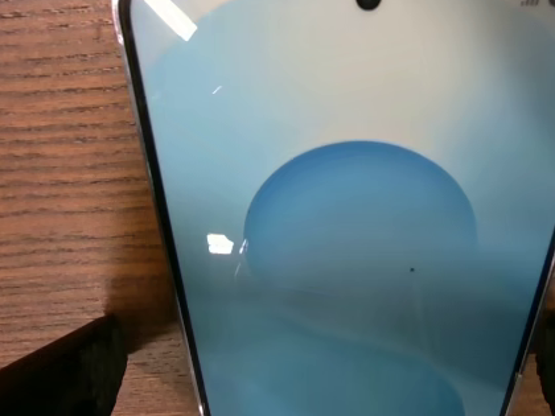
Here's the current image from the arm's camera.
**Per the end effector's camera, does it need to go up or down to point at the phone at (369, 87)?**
up

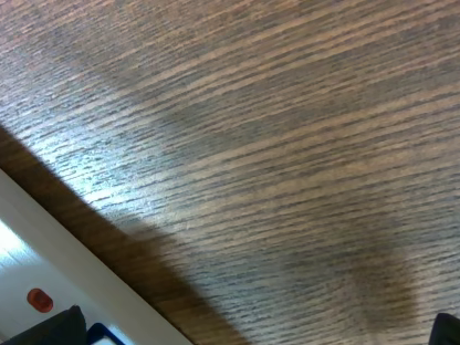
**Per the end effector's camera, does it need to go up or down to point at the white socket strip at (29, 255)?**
up

